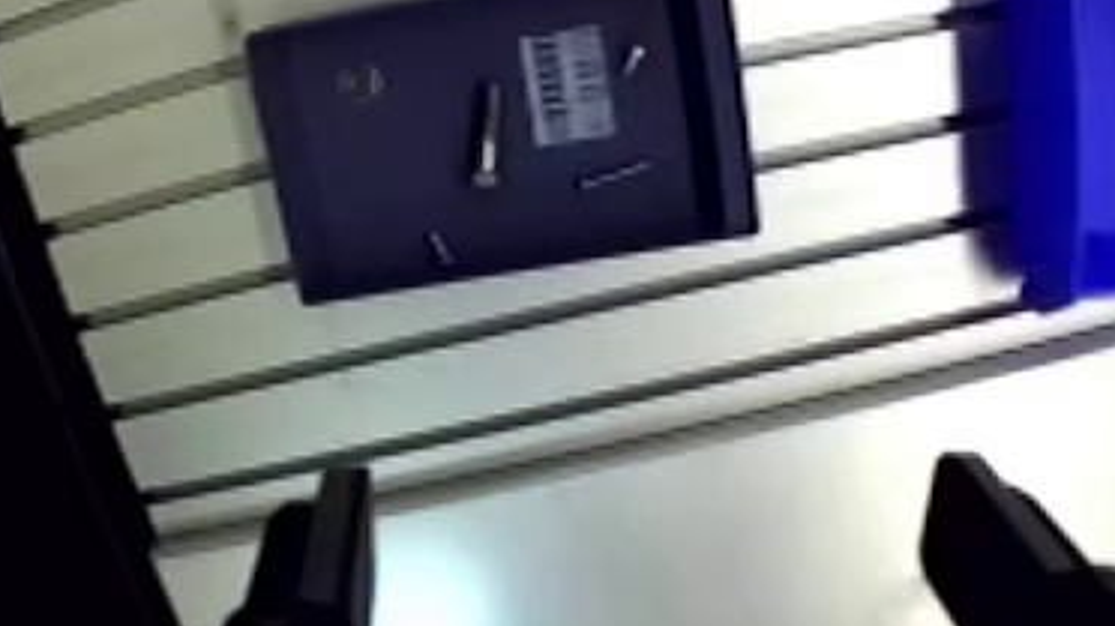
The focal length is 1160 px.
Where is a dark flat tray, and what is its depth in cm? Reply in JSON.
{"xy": [355, 187], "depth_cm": 52.3}
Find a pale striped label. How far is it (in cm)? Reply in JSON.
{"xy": [558, 76], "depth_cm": 50.2}
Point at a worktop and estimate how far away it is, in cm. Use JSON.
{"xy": [840, 366], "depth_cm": 55.4}
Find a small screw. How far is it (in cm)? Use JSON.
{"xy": [636, 61], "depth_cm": 49.6}
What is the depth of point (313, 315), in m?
0.552
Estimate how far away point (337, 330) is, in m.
0.555
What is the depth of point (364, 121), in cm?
51.2
